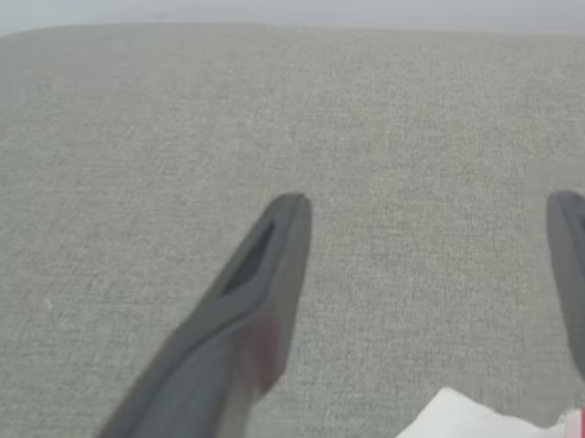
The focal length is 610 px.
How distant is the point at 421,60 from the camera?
392mm

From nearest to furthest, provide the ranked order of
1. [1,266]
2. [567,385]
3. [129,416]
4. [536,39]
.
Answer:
[129,416] < [567,385] < [1,266] < [536,39]

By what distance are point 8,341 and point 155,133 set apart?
0.431ft

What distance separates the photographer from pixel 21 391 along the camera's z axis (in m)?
0.25

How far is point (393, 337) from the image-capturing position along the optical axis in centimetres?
23.3

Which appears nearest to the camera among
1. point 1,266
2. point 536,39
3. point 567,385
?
point 567,385

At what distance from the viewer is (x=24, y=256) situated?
298mm

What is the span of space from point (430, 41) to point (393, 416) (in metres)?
0.29

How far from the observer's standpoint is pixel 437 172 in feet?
0.96

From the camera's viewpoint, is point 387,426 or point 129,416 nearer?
point 129,416

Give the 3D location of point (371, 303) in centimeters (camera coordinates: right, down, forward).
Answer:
(3.1, 3.4, 24.6)

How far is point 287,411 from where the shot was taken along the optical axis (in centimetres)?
22.2

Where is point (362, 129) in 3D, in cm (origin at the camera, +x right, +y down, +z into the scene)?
(3.7, -4.9, 33.0)

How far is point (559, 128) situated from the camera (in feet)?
1.01

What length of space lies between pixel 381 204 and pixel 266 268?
0.20 meters

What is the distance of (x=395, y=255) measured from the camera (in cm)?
26.1

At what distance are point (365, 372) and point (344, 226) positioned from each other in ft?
0.24

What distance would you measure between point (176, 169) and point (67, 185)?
0.171ft

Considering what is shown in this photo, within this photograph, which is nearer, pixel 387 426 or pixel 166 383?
pixel 166 383

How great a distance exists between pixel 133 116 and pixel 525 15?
1.335 feet

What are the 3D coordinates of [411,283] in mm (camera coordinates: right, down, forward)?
(48, 27, 249)

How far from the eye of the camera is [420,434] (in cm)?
20.6
